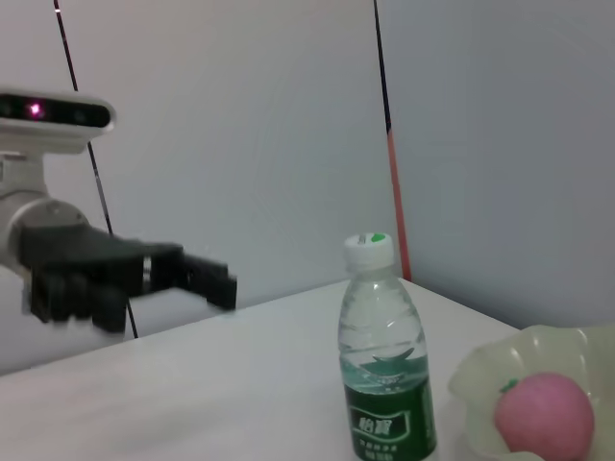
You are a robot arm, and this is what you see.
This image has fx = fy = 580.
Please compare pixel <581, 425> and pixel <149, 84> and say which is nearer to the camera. pixel <581, 425>
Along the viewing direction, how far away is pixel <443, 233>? 80.0 cm
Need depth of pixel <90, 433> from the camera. 54.2 cm
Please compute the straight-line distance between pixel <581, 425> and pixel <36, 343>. 61.8 cm
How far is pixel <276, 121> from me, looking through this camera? 79.3 cm
